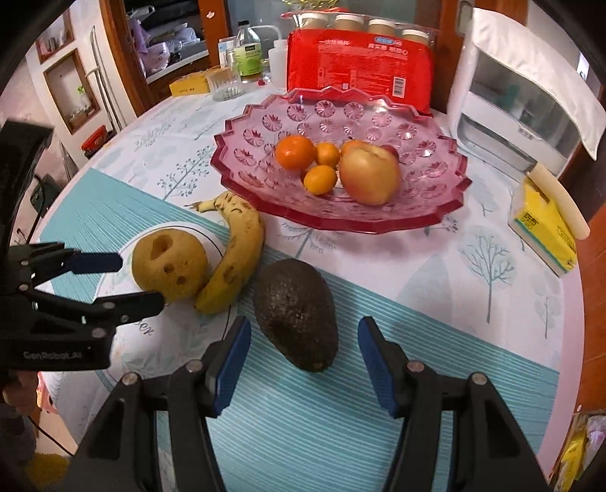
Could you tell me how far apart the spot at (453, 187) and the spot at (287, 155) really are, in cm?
17.7 cm

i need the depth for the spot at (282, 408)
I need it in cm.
15.4 cm

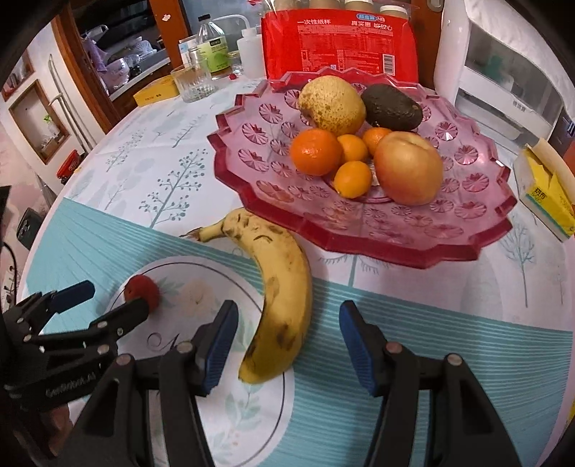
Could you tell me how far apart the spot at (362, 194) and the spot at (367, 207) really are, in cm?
1.2 cm

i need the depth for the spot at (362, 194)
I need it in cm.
17.8 cm

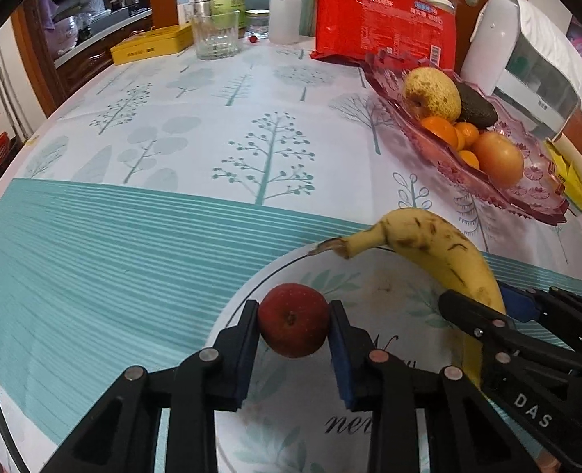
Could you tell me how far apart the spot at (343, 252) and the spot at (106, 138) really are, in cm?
29.0 cm

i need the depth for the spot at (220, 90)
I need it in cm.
27.3 cm

